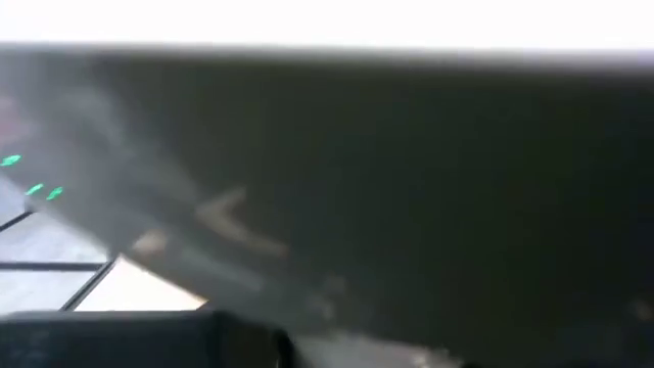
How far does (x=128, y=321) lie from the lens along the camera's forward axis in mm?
34

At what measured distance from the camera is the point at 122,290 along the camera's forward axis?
446mm

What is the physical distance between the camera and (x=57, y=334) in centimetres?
3.4

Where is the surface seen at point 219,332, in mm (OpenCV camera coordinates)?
(-11, 15, 34)

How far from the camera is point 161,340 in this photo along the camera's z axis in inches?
1.37

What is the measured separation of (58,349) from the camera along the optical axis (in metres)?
0.035

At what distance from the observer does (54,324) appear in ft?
0.112

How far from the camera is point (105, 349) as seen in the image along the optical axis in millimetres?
35

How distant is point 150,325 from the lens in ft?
0.112

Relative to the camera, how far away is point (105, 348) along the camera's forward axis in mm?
35

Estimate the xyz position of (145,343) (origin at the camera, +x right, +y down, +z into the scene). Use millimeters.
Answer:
(-19, 17, 35)
